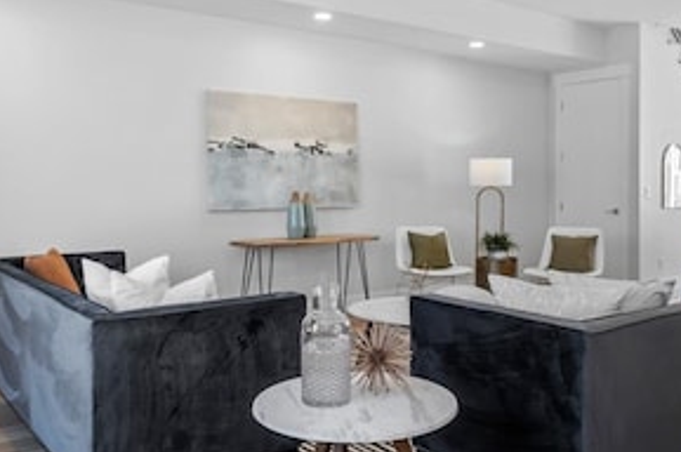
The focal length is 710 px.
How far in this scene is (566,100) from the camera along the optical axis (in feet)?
24.5

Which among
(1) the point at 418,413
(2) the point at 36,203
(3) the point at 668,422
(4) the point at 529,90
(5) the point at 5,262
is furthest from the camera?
(4) the point at 529,90

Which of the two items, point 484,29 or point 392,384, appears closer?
point 392,384

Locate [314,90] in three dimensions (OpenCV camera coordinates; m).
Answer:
(-0.22, -1.19, 6.09)

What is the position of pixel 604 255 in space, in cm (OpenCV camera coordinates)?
(259, 27, 687)

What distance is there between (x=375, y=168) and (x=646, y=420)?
442 centimetres

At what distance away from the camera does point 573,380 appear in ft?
6.99

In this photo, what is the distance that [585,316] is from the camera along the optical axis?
2.49 meters

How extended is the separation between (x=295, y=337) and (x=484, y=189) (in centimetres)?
489

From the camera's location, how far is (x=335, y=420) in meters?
1.97

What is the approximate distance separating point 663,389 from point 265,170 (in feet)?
13.0

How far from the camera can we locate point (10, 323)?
3196mm

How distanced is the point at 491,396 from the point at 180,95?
379cm

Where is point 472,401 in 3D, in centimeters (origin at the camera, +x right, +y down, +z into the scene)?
(47, 61, 252)

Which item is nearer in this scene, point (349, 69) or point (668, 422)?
point (668, 422)

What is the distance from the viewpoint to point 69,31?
16.1 ft

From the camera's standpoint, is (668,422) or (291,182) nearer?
(668,422)

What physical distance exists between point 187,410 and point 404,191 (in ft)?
14.8

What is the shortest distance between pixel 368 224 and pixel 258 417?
456 centimetres

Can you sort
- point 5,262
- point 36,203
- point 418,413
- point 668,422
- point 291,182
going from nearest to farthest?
point 418,413 → point 668,422 → point 5,262 → point 36,203 → point 291,182

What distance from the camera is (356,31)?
5911mm

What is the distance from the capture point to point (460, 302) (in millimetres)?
2565

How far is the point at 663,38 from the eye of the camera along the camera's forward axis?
6976 millimetres
